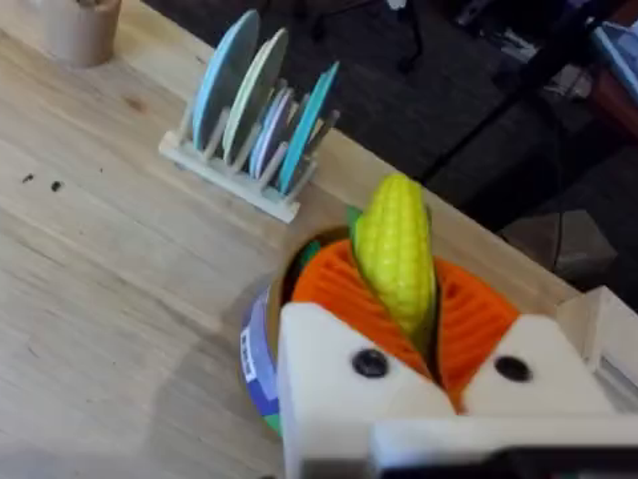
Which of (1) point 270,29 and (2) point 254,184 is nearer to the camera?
(2) point 254,184

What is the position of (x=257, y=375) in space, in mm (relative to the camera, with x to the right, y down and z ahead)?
(-36, 79, 279)

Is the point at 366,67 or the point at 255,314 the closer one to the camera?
the point at 255,314

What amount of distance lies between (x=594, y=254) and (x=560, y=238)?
0.249 meters

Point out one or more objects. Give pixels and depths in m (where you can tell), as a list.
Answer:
- vegetable [396, 253]
- rack [250, 127]: 0.362 m

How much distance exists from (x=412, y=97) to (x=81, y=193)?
2.153 m

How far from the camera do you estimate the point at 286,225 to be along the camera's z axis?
421mm

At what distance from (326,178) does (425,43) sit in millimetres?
2452

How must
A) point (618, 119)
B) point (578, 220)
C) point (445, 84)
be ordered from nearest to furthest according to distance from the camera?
point (618, 119)
point (578, 220)
point (445, 84)

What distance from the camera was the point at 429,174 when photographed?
160.6 cm

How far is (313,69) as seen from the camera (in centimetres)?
206.2

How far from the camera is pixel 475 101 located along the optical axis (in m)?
2.555

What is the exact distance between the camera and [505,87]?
278.9cm

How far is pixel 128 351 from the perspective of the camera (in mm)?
303

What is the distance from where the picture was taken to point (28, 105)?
0.358 meters

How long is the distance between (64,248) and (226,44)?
177 mm

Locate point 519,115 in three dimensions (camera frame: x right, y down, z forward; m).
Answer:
(1.049, -0.656, 2.675)

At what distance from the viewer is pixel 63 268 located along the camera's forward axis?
1.015 ft
